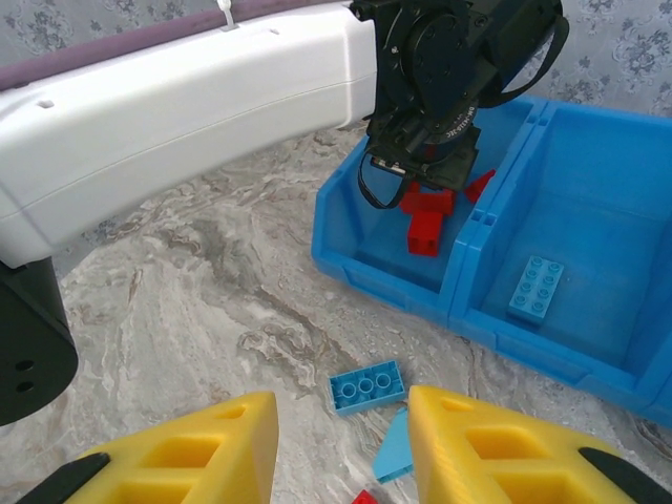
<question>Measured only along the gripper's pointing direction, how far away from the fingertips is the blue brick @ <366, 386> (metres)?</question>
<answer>Something like 0.215 metres.</answer>
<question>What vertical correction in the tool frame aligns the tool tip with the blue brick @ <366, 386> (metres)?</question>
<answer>It's 0.197 metres down.</answer>
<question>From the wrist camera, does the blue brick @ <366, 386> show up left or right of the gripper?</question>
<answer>It's right for the blue brick @ <366, 386>.</answer>
